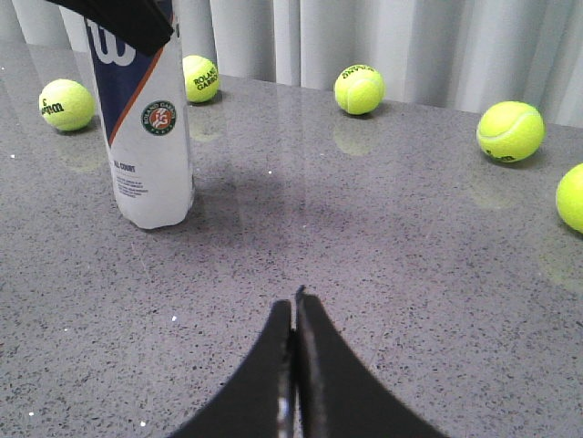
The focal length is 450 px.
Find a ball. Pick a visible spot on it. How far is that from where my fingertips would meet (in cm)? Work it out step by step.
Where the fingertips would meet: at (300, 331), depth ≈ 11.7 cm
Ball: at (511, 128), depth ≈ 48.3 cm
Forward = object depth - fingertip depth = 48.3 - 11.7 = 36.6 cm
Right of the fingertips ≈ 23.5 cm
Down from the fingertips ≈ -11.7 cm
Total distance = √(forward² + right² + down²) = √(36.6² + 23.5² + (-11.7)²) = 45.0 cm
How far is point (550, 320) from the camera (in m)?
0.330
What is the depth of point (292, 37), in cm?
71.0
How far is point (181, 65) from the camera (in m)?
0.358
